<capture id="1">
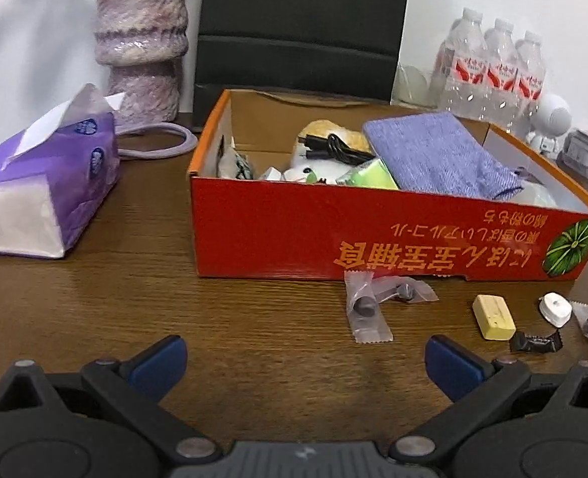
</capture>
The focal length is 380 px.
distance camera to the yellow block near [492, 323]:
20.6 cm
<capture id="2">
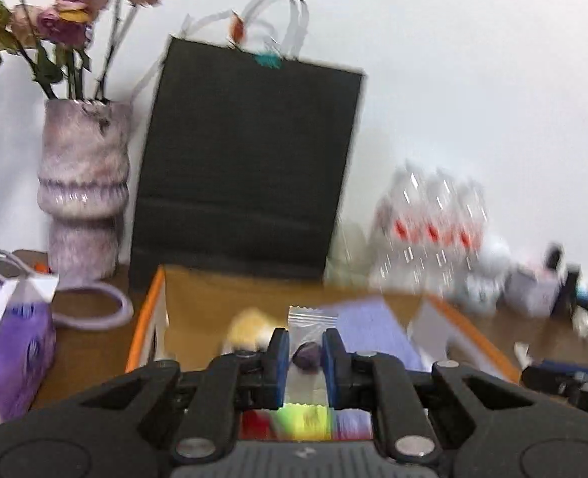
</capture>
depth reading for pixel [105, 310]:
40.4 cm
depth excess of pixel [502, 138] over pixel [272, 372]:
50.5 cm
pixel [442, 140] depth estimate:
58.9 cm
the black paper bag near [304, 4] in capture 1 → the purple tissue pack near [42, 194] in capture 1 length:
36.4 cm
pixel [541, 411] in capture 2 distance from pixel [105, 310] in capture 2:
44.5 cm
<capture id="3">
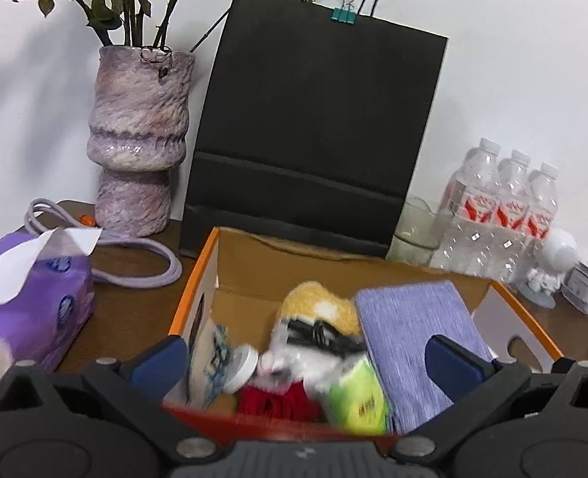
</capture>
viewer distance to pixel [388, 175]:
42.0 cm
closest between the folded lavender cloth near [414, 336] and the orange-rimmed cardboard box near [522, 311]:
the folded lavender cloth
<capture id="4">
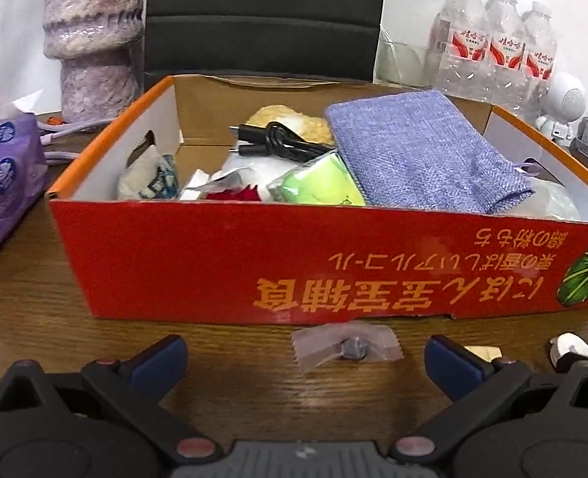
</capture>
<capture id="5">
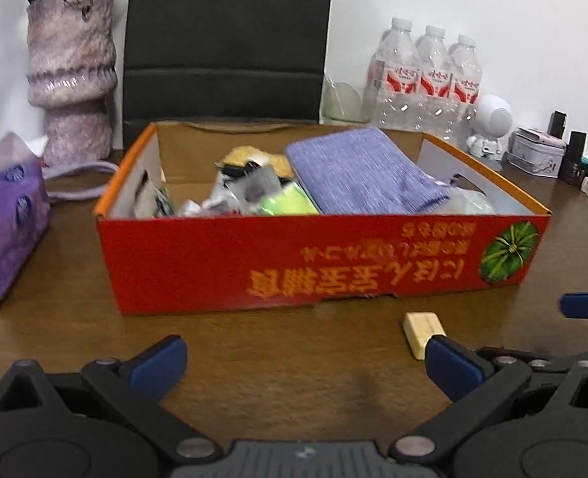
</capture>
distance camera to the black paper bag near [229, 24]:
39.9 cm
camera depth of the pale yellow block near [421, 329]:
21.7 cm
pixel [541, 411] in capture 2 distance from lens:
6.0 cm
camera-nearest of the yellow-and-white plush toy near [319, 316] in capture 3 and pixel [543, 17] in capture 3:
the yellow-and-white plush toy near [319, 316] in capture 3
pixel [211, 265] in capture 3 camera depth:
33.6 cm
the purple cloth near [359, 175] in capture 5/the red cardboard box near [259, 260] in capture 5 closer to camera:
the red cardboard box
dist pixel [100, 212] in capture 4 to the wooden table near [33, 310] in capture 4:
9.6 cm
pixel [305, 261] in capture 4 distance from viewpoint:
15.1 cm
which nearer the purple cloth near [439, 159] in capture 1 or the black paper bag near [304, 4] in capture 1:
the purple cloth
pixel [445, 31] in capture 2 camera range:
52.8 cm
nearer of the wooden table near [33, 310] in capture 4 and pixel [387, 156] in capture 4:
the wooden table near [33, 310] in capture 4
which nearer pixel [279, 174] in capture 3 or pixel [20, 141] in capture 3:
pixel [279, 174] in capture 3
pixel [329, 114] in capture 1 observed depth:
39.8 cm
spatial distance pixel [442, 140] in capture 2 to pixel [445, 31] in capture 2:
19.5 cm
